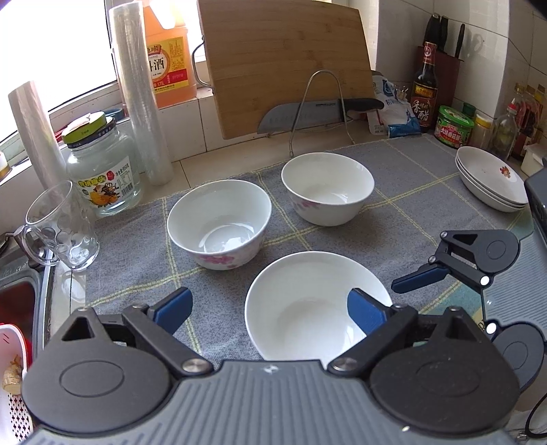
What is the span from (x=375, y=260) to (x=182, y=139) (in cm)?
38.2

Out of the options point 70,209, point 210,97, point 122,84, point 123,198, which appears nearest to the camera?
point 70,209

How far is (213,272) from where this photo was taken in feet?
0.875

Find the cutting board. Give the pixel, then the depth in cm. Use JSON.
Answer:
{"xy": [284, 65], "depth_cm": 36.9}

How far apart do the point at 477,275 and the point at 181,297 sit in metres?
0.201

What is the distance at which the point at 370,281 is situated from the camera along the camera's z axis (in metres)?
0.195

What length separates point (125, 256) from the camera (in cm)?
28.4

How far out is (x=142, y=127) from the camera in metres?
0.326

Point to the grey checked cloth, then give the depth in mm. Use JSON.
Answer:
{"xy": [393, 212], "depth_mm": 329}

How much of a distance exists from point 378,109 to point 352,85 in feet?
0.322

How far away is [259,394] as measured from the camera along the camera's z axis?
0.047 meters

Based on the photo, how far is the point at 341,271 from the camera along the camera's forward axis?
0.690 feet

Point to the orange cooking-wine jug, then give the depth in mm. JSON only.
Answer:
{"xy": [169, 51], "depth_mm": 321}

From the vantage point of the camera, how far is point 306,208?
280 millimetres

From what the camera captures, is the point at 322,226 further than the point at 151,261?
Yes

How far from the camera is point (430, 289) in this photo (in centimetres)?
23.8

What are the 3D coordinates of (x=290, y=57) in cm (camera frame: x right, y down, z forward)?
(3.5, -29.9, 36.7)

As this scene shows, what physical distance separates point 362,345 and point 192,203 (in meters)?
0.254

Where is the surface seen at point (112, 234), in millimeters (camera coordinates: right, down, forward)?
(-222, 7, 310)

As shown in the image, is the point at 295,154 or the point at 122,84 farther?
the point at 295,154

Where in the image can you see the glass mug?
(62, 226)

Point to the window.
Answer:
(51, 45)
